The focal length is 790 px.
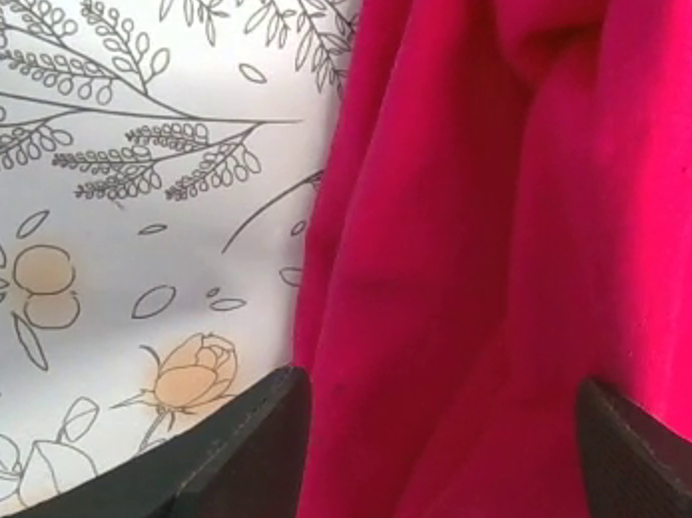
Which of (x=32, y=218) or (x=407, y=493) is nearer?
(x=32, y=218)

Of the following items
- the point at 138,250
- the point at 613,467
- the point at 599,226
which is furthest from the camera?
the point at 138,250

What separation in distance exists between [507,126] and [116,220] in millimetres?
80

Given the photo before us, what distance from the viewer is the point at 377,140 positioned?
157 mm

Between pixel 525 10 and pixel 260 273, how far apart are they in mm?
76

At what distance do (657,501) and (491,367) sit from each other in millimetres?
85

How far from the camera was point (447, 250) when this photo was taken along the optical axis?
0.168 m

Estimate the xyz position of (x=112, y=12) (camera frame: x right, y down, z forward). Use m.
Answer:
(-0.040, -0.043, 0.144)

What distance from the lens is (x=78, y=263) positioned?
6.17 inches

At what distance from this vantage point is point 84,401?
166mm

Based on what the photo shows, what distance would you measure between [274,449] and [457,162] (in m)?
0.074

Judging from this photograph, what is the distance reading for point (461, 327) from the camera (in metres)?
0.171

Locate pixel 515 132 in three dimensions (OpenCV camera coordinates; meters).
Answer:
(0.036, -0.027, 0.163)

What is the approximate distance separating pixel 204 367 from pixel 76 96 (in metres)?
0.061

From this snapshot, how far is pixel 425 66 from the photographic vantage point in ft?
0.507

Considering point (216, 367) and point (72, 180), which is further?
point (216, 367)

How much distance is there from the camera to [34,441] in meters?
0.165

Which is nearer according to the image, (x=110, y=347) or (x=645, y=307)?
(x=645, y=307)

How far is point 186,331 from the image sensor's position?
17.0 centimetres

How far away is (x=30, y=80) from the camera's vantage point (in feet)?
0.470

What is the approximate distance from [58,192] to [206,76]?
0.113 feet

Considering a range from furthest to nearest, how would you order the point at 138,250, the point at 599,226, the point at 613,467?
1. the point at 138,250
2. the point at 599,226
3. the point at 613,467

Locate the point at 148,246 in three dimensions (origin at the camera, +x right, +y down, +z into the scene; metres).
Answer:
(-0.038, -0.002, 0.161)
